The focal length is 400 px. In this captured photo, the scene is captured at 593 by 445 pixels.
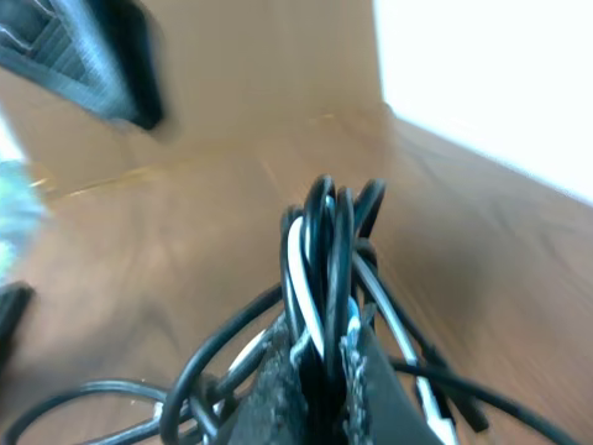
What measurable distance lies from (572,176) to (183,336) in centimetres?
52.4

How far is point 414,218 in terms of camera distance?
0.537m

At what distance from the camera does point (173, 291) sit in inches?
20.21

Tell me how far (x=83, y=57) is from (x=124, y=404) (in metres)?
0.313

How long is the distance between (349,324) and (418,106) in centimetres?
82.4

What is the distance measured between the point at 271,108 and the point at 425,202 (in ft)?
1.586

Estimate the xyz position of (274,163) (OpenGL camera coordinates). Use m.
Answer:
(-0.042, 0.117, -0.805)

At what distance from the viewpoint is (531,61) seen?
518 mm

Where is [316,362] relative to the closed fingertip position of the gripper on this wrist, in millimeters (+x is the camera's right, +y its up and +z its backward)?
(1, 2, 4)

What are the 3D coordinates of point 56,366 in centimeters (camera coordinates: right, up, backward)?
(-26.0, -15.6, -44.3)

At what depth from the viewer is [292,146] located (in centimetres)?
86.9

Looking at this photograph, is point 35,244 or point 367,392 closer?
point 367,392

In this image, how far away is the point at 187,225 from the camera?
2.160 feet

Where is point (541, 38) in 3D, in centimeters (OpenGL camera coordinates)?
(31.4, 23.5, -49.3)

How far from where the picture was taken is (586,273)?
387mm

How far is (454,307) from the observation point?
390 millimetres

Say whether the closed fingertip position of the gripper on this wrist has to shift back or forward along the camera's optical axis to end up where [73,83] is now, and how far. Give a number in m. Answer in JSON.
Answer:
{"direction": "forward", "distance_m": 0.107}

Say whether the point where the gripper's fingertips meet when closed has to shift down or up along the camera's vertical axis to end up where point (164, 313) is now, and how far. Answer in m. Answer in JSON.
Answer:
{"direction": "down", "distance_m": 0.073}

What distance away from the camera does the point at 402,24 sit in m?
0.797

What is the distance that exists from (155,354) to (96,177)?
599 millimetres

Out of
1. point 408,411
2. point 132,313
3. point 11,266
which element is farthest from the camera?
point 11,266

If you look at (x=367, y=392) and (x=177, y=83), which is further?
(x=177, y=83)

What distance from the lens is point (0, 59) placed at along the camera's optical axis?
0.199 m

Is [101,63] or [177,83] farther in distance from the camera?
[177,83]

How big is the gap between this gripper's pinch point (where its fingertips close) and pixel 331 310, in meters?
0.014

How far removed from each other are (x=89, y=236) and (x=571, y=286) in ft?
2.299

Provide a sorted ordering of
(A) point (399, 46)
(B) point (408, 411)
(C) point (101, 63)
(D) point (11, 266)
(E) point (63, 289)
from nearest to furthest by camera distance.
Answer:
(B) point (408, 411) → (C) point (101, 63) → (E) point (63, 289) → (D) point (11, 266) → (A) point (399, 46)
